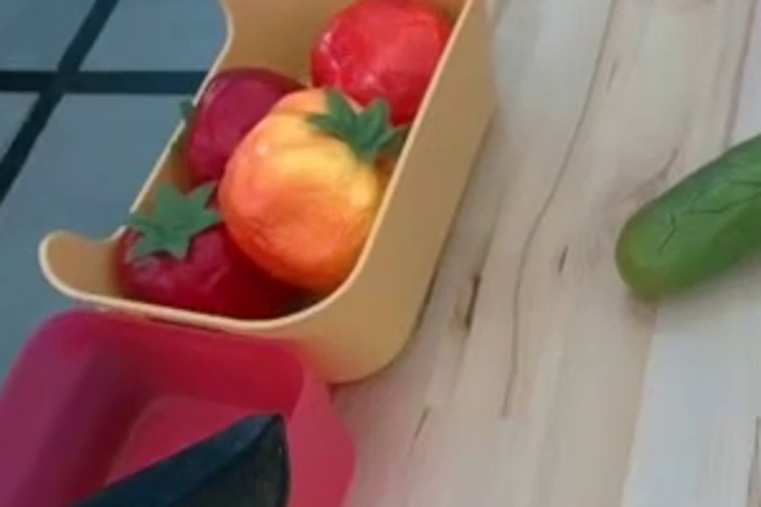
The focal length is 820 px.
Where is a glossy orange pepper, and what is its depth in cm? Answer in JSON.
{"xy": [305, 178], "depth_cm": 29.6}
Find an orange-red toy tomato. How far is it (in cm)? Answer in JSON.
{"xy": [379, 49], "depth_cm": 36.0}
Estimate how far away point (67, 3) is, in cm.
206.6
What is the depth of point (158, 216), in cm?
33.9
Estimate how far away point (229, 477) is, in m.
0.088
